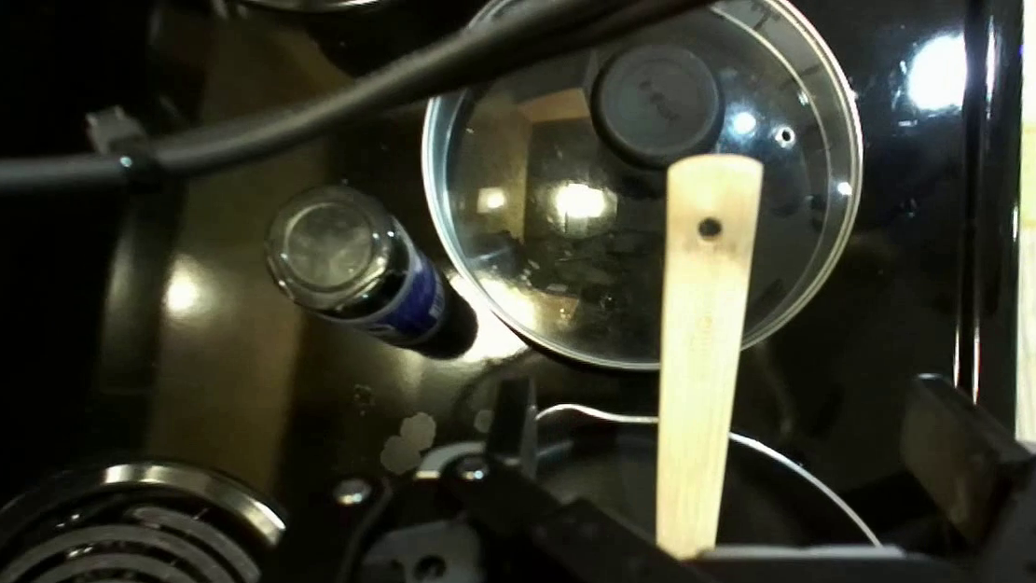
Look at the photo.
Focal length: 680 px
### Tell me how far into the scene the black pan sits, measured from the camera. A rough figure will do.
13 inches

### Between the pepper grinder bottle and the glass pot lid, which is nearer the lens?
the pepper grinder bottle

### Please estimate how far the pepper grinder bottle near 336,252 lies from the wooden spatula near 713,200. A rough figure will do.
5 inches

